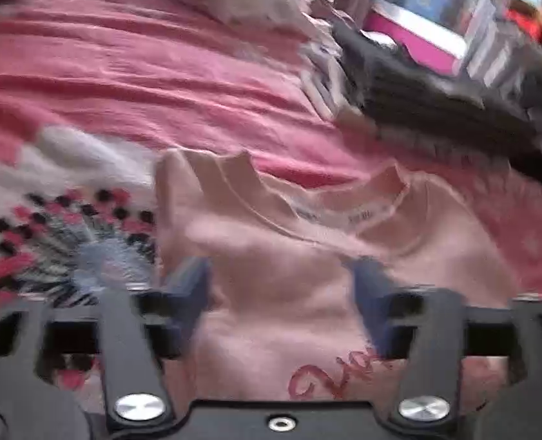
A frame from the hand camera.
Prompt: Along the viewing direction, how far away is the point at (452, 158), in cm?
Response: about 43.8 cm

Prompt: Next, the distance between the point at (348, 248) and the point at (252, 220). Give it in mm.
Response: about 49 mm

